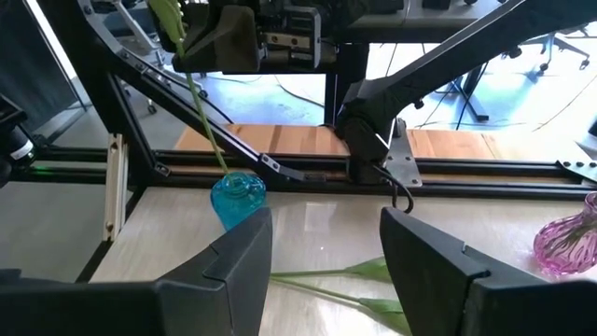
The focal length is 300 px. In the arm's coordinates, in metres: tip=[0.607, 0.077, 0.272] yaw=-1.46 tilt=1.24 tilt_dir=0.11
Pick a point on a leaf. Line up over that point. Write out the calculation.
Leaf: pixel (371, 270)
Spot straight below the gripper: below the picture
Offset right in the picture ≈ 0.069 m
Offset up in the picture ≈ 0.134 m
Picture right, in the arm's axes = (cos(yaw), sin(yaw)) = (cos(-1.46), sin(-1.46)) = (0.111, -0.994)
Picture up, in the arm's axes = (-sin(yaw), cos(yaw)) = (0.994, 0.111)
Move = offset right · picture right + offset up · picture up = 0.069 · (0.111, -0.994) + 0.134 · (0.994, 0.111) = (0.141, -0.054) m
New position = tip + move = (0.607, 0.077) + (0.141, -0.054) = (0.748, 0.023) m
Length of the move = √(0.141² + (-0.054)²) = 0.151 m
Already lined up (within 0.02 m)? 0.151 ≥ 0.02, so no
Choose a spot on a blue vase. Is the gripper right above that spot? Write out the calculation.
Blue vase: pixel (237, 196)
Spot straight below the gripper: below the picture
Offset right in the picture ≈ -0.096 m
Offset up in the picture ≈ 0.193 m
Picture right, in the arm's axes = (cos(yaw), sin(yaw)) = (cos(-1.46), sin(-1.46)) = (0.111, -0.994)
Picture up, in the arm's axes = (-sin(yaw), cos(yaw)) = (0.994, 0.111)
Move = offset right · picture right + offset up · picture up = -0.096 · (0.111, -0.994) + 0.193 · (0.994, 0.111) = (0.181, 0.117) m
New position = tip + move = (0.607, 0.077) + (0.181, 0.117) = (0.788, 0.194) m
Length of the move = √(0.181² + 0.117²) = 0.216 m
Lined up (within 0.02 m)? 0.216 ≥ 0.02, so no
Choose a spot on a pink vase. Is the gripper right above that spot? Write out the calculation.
Pink vase: pixel (564, 246)
Spot straight below the gripper: below the picture
Offset right in the picture ≈ 0.294 m
Offset up in the picture ≈ 0.139 m
Picture right, in the arm's axes = (cos(yaw), sin(yaw)) = (cos(-1.46), sin(-1.46)) = (0.111, -0.994)
Picture up, in the arm's axes = (-sin(yaw), cos(yaw)) = (0.994, 0.111)
Move = offset right · picture right + offset up · picture up = 0.294 · (0.111, -0.994) + 0.139 · (0.994, 0.111) = (0.171, -0.277) m
New position = tip + move = (0.607, 0.077) + (0.171, -0.277) = (0.778, -0.200) m
Length of the move = √(0.171² + (-0.277)²) = 0.326 m
Lined up (within 0.02 m)? 0.326 ≥ 0.02, so no
